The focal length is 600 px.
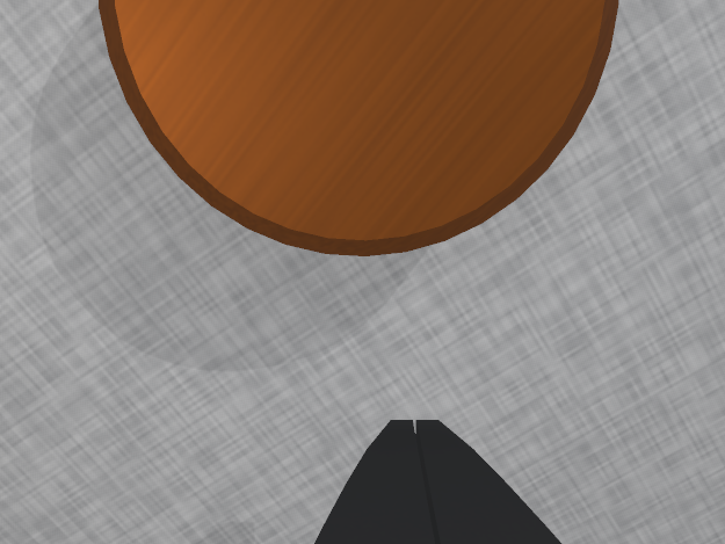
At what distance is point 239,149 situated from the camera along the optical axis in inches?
3.94

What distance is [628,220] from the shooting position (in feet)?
0.47

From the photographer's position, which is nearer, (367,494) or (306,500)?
(367,494)

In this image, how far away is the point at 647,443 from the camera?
0.16 m

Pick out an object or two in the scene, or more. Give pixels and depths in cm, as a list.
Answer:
- can (359, 103): 9.9 cm

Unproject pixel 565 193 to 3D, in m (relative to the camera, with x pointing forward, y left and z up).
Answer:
(0.140, -0.047, 0.018)

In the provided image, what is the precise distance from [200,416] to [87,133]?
0.07 meters

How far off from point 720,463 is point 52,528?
18.1 cm

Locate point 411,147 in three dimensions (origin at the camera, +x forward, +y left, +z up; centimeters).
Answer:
(10.1, -0.8, 2.1)

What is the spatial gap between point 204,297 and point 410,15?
0.08 meters

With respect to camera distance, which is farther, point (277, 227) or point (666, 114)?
point (666, 114)

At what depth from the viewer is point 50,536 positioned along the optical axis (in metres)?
0.16

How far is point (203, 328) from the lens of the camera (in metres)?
0.15

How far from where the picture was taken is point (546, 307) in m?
0.15

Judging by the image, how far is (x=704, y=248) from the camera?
14.5cm

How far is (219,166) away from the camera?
101 mm

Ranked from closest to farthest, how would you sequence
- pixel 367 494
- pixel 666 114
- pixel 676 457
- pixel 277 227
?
1. pixel 367 494
2. pixel 277 227
3. pixel 666 114
4. pixel 676 457

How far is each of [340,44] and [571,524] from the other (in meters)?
0.14
